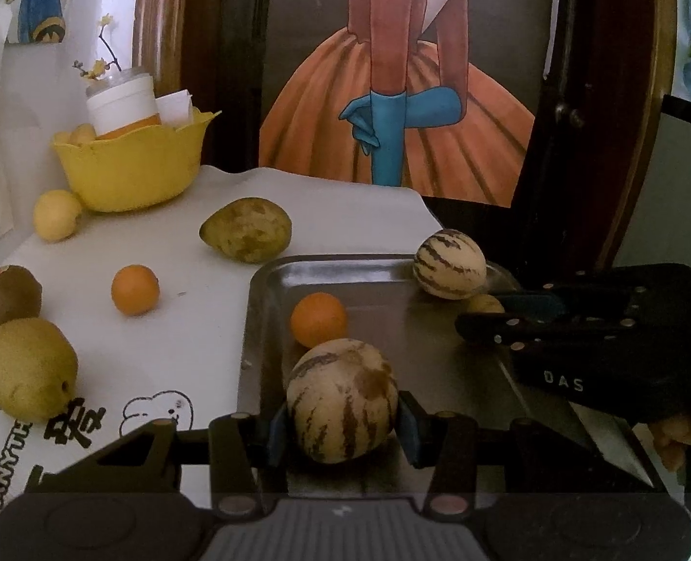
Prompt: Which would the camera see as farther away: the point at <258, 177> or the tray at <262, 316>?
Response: point at <258, 177>

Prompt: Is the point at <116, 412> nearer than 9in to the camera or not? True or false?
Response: true

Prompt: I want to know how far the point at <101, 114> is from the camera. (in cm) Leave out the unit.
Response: 29.5

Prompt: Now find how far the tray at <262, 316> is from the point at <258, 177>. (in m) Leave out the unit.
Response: 0.314

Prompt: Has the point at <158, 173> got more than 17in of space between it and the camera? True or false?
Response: false

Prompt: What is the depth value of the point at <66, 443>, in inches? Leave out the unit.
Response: 4.9

